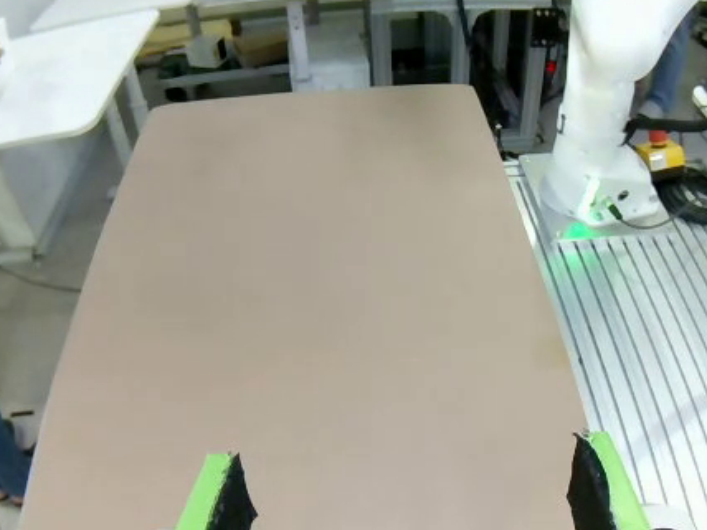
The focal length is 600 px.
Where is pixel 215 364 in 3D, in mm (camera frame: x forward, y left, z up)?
(656, 155, -111)

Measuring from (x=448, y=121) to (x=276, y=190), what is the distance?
32.1 cm

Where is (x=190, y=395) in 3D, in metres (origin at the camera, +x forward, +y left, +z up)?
(0.625, 0.177, -0.141)

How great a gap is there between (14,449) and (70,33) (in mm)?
1106

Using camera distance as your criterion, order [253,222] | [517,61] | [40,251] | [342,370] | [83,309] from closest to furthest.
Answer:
[342,370], [83,309], [253,222], [40,251], [517,61]

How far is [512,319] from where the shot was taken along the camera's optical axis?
2.230 feet

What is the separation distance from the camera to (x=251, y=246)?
787 mm

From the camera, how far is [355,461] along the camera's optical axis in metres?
0.564

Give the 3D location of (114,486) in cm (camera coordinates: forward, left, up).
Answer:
(54.8, 24.4, -22.4)

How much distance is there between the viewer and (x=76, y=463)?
566 millimetres

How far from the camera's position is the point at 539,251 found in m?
0.944

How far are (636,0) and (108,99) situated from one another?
98.2 cm

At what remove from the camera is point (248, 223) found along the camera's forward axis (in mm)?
819

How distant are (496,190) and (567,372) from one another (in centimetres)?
31.6

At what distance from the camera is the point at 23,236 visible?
2.085m

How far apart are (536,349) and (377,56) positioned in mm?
1508

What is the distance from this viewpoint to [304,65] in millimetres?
1894

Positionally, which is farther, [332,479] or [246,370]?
[246,370]

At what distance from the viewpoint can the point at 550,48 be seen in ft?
6.797

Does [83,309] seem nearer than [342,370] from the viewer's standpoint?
No

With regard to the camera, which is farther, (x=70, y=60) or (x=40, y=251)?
(x=40, y=251)

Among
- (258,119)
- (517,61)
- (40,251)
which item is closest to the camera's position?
(258,119)

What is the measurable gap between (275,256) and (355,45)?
1.490 metres
